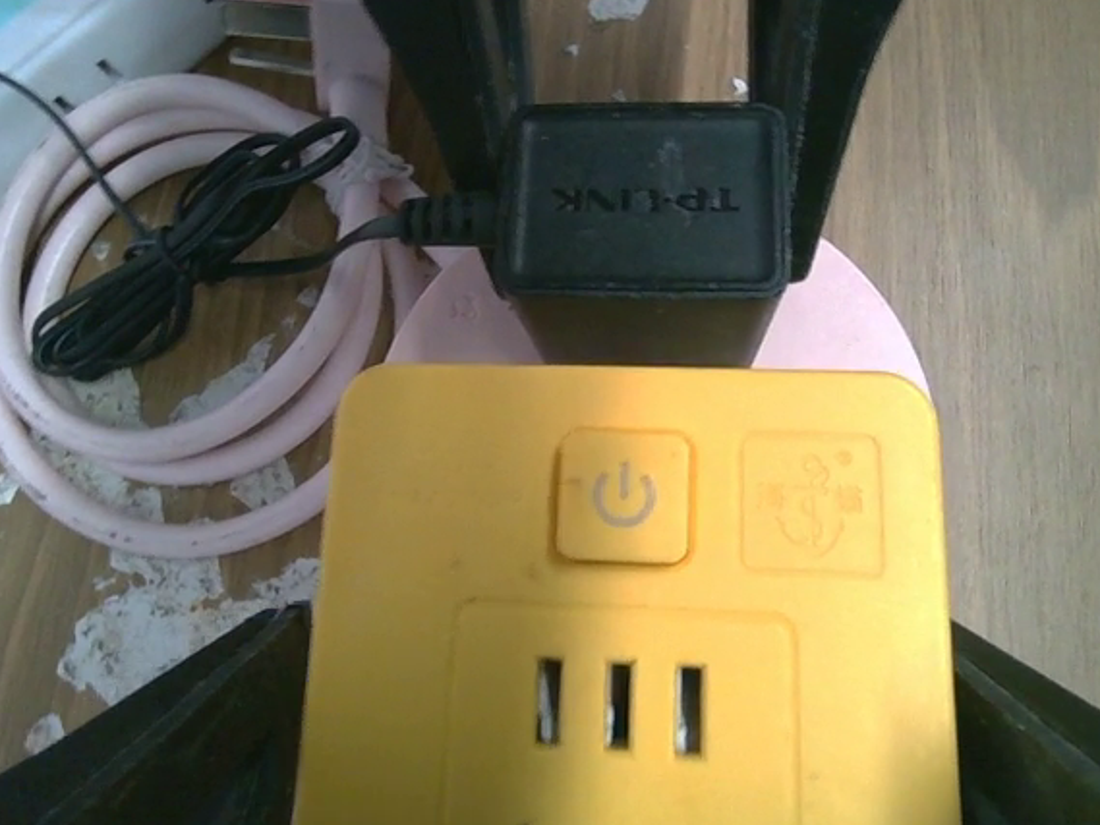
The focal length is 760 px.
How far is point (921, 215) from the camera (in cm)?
16.9
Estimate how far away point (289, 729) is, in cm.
8.2
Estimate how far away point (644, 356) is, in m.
0.105
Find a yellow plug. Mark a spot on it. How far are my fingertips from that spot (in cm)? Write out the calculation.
Where the fingertips would meet: at (590, 653), depth ~ 9.5 cm
Yellow plug: at (633, 603), depth ~ 6.7 cm
Forward = object depth - fingertip depth = 6.7 - 9.5 = -2.8 cm
Right of the fingertips ~ 0.4 cm
Down from the fingertips ~ -1.5 cm
Total distance = sqrt(forward**2 + right**2 + down**2) = sqrt((-2.8)**2 + 0.4**2 + (-1.5)**2) = 3.2 cm
